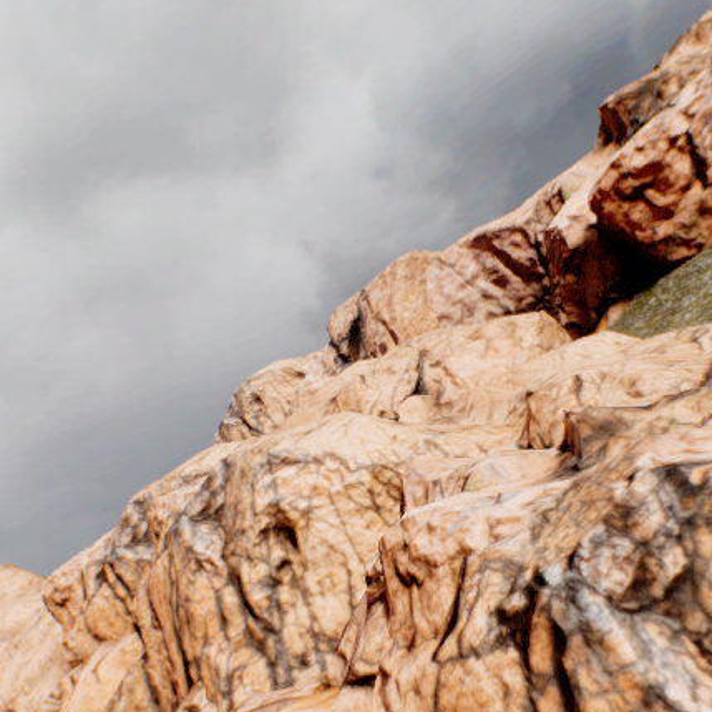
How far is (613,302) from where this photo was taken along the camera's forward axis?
49440 mm

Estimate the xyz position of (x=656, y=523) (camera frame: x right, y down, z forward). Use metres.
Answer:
(5.40, 3.00, 8.63)

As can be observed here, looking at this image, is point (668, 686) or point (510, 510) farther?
point (510, 510)

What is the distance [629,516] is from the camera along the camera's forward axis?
8898mm

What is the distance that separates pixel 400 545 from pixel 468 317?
67.6 meters

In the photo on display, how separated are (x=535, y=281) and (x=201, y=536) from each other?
54215 mm

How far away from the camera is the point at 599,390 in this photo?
23.4m

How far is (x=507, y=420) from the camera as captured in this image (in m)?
30.1

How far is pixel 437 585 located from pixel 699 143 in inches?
1714

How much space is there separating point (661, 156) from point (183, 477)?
47.3 meters

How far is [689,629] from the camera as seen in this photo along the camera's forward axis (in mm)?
7628

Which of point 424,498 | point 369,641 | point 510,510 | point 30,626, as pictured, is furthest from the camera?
point 30,626

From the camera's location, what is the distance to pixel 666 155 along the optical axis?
42916 millimetres

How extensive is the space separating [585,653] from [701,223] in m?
43.1

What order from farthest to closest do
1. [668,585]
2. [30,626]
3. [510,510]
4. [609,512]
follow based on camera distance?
[30,626], [510,510], [609,512], [668,585]

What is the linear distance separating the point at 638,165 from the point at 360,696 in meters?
46.0

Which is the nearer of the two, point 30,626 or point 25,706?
point 25,706

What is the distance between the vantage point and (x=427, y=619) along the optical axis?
12230 mm

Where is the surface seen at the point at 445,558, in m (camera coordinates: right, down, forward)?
(2.27, 5.06, 12.54)

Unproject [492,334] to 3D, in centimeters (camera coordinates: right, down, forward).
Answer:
(1161, -167, 4375)

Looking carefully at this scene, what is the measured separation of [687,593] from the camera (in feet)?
25.8

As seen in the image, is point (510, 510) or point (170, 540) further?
point (170, 540)

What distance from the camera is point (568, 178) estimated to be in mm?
63604
